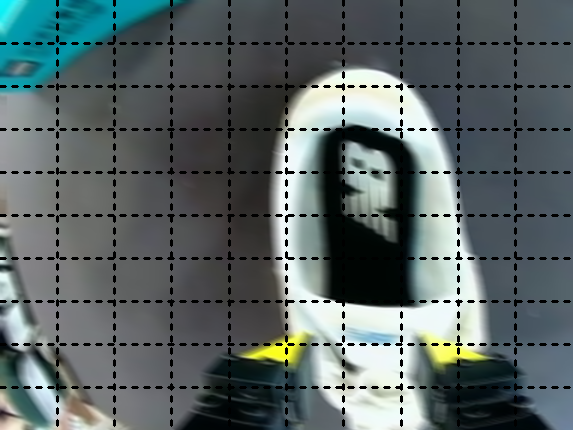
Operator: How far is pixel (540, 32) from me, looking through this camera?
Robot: 132 mm
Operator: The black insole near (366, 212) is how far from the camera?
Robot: 168 mm
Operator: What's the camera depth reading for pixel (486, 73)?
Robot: 158 mm
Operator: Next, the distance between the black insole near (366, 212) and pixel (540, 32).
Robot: 212 mm
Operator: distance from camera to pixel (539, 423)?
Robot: 38 mm
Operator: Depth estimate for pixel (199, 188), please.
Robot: 241 mm
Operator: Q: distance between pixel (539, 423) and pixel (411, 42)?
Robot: 226 mm
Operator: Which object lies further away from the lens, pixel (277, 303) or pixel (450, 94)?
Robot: pixel (277, 303)
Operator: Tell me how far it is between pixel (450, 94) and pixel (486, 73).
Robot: 36 mm
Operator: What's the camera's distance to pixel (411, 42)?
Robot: 170 mm
